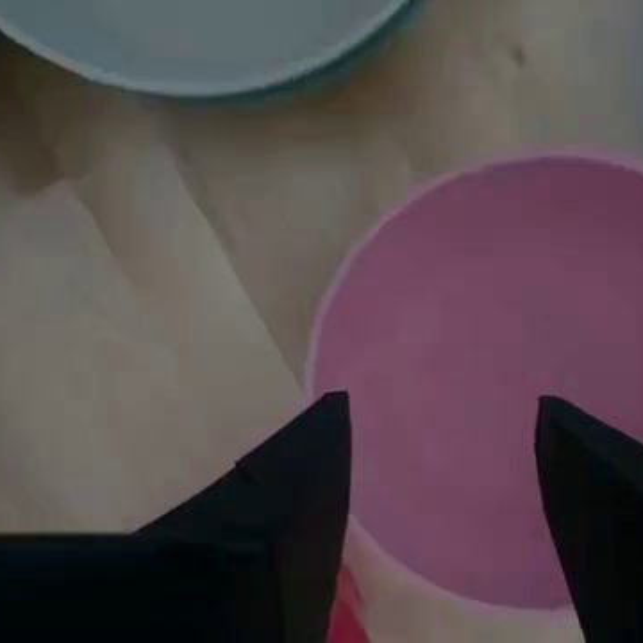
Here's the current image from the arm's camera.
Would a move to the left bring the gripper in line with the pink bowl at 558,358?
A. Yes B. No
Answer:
B
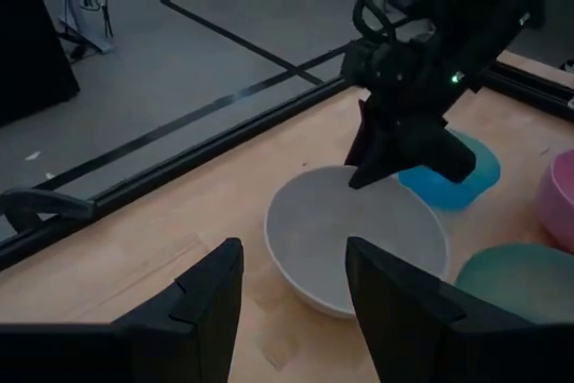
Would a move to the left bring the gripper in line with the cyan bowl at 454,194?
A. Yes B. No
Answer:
B
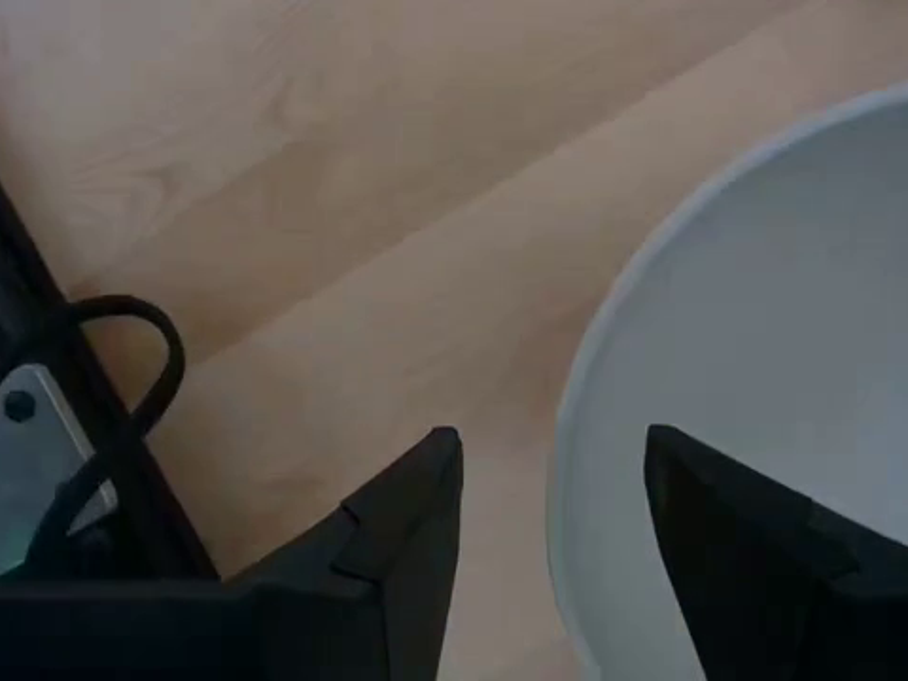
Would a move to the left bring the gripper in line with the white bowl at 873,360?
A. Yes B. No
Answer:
B
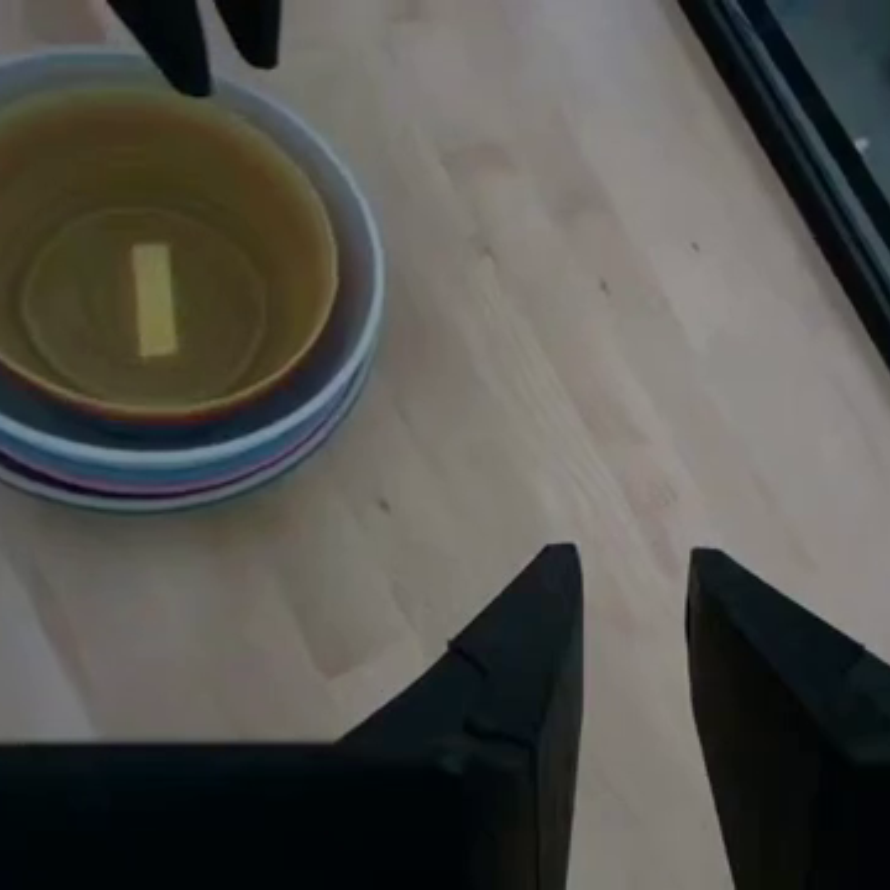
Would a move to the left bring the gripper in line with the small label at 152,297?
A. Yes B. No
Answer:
A
